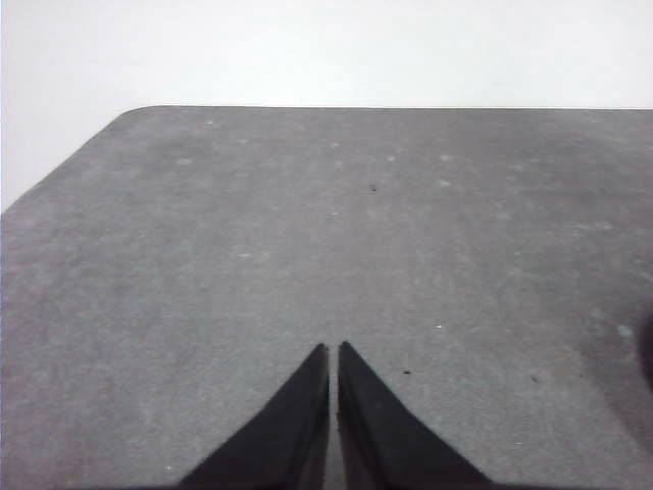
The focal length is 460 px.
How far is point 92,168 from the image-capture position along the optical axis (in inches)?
20.19

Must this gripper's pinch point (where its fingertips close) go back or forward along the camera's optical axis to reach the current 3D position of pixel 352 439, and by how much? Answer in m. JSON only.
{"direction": "back", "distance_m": 0.028}

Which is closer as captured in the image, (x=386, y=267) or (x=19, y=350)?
(x=19, y=350)

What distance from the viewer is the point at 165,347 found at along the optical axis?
28.6 cm

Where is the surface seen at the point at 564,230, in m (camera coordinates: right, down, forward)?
(0.204, -0.014, 0.412)

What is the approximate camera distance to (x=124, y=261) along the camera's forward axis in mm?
363

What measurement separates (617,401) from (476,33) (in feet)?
1.848

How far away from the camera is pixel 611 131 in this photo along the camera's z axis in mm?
634

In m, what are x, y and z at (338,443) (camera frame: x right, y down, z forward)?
(0.002, 0.099, 0.233)

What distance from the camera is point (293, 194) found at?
46.5cm

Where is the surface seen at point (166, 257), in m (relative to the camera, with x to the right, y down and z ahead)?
(-0.133, 0.010, 0.368)

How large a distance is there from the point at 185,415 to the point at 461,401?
5.84 inches

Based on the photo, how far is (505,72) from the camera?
693 mm

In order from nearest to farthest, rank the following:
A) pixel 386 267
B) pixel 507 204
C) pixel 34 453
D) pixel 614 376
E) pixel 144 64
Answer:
1. pixel 34 453
2. pixel 614 376
3. pixel 386 267
4. pixel 507 204
5. pixel 144 64

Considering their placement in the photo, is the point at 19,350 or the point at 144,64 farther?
the point at 144,64

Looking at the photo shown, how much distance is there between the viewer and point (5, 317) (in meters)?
0.307

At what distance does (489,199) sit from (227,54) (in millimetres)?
434

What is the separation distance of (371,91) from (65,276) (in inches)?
19.93

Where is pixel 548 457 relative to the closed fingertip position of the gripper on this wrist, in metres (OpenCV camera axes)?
(0.103, 0.074, 0.104)

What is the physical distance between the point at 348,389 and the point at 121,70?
28.03 inches

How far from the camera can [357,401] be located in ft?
0.295

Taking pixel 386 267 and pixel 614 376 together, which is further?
pixel 386 267

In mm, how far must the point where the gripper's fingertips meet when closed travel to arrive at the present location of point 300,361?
160

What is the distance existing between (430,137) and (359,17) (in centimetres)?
20.0

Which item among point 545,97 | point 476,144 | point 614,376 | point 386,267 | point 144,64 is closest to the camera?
point 614,376

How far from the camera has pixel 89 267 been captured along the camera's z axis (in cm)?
35.6

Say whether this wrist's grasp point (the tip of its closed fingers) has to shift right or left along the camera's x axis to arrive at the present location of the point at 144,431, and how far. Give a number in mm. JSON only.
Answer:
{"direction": "left", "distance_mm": 97}
